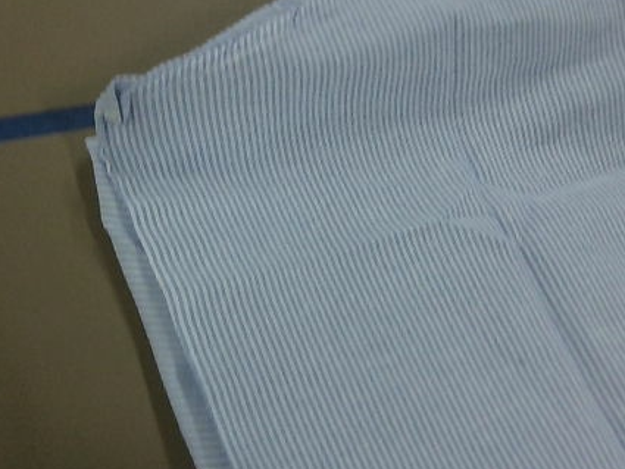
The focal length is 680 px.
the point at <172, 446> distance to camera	21.6 centimetres
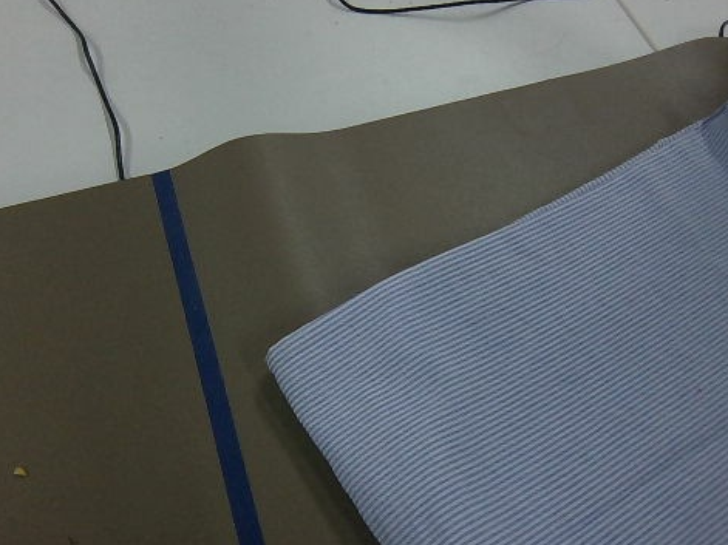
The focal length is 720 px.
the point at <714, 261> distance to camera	37.1 centimetres
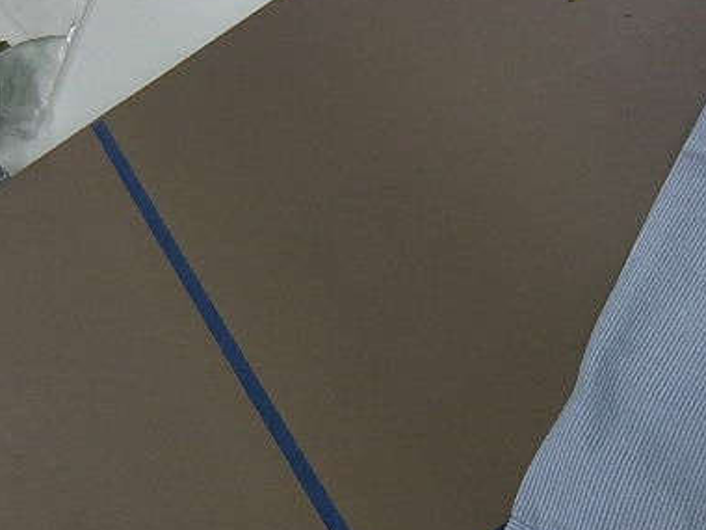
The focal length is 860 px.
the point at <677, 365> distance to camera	46.3 centimetres
